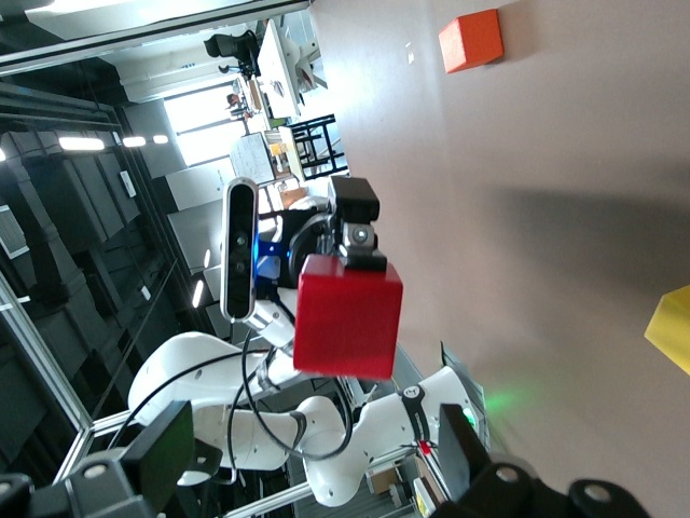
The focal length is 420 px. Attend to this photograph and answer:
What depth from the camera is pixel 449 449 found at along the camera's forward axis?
0.432 ft

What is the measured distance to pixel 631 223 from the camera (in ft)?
1.204

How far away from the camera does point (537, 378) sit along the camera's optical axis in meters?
0.610

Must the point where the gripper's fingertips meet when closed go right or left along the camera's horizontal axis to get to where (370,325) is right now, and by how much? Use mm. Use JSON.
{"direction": "right", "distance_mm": 25}

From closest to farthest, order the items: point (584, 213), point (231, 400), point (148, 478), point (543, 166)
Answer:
point (148, 478), point (584, 213), point (543, 166), point (231, 400)

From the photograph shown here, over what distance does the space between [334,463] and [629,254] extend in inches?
25.76

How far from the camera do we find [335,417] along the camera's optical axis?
0.827 meters

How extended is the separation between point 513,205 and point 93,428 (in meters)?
1.677

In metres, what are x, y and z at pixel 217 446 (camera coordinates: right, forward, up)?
(-0.211, 0.671, -0.300)

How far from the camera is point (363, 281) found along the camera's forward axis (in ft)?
0.836

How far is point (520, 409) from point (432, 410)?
23.7cm

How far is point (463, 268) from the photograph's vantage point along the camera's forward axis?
29.27 inches

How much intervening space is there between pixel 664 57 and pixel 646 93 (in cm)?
2.7

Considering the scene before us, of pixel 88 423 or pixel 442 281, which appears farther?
pixel 88 423

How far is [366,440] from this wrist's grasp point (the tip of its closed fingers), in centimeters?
75.8

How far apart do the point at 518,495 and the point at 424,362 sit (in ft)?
3.752

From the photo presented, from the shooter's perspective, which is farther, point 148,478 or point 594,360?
point 594,360

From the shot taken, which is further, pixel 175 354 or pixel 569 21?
pixel 175 354

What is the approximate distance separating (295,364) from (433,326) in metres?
0.799

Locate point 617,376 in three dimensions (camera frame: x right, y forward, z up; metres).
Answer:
(0.290, 0.445, -0.124)

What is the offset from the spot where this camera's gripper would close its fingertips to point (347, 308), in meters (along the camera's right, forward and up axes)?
(0.011, 0.093, 0.031)

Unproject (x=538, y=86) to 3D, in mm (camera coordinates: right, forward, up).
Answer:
(196, 425, 178)

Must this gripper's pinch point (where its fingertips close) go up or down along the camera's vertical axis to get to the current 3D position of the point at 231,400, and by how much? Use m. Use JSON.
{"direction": "down", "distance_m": 0.155}

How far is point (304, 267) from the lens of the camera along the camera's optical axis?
27.2 centimetres

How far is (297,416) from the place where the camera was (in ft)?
2.563

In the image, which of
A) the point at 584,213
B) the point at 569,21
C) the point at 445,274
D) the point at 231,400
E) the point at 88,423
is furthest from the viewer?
the point at 88,423

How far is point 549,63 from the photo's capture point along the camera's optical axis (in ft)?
1.314
